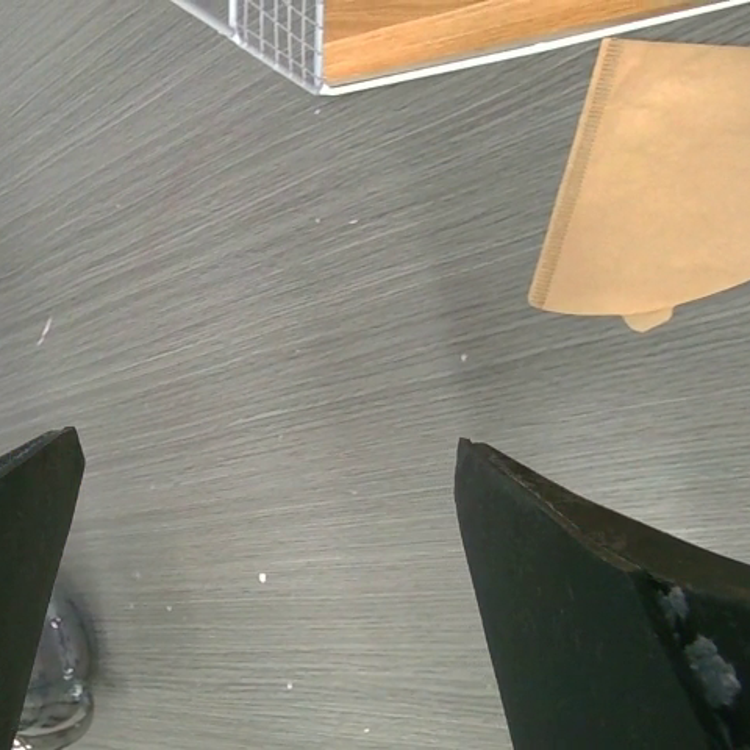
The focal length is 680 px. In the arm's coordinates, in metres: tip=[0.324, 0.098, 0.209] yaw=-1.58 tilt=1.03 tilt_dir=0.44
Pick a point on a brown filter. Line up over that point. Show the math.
Brown filter: pixel (744, 141)
Going straight down, the gripper lands at: (518, 415)
Error right in the image ≈ 0.086 m
Error up in the image ≈ 0.108 m
Image right, in the arm's axes = (cos(yaw), sin(yaw)) = (cos(-1.58), sin(-1.58)) = (-0.009, -1.000)
Image up, in the arm's axes = (-sin(yaw), cos(yaw)) = (1.000, -0.009)
Move = error right × image right + error up × image up = 0.086 × (-0.009, -1.000) + 0.108 × (1.000, -0.009) = (0.107, -0.087) m
New position = tip + move = (0.324, 0.098) + (0.107, -0.087) = (0.431, 0.011) m
Length of the move = √(0.107² + (-0.087)²) = 0.138 m
Lined up before the move (within 0.02 m)? 0.138 ≥ 0.02, so no
